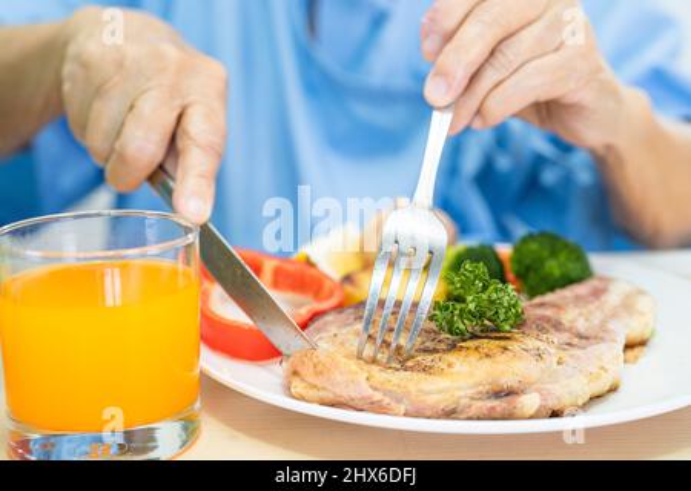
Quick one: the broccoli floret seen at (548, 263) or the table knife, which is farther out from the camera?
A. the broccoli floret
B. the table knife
A.
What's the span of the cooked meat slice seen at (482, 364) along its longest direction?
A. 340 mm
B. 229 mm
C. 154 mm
C.
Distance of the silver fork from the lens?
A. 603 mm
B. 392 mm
A.
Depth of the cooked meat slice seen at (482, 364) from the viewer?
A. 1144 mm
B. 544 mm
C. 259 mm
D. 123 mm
B.
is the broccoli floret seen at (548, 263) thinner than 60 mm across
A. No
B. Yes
B.
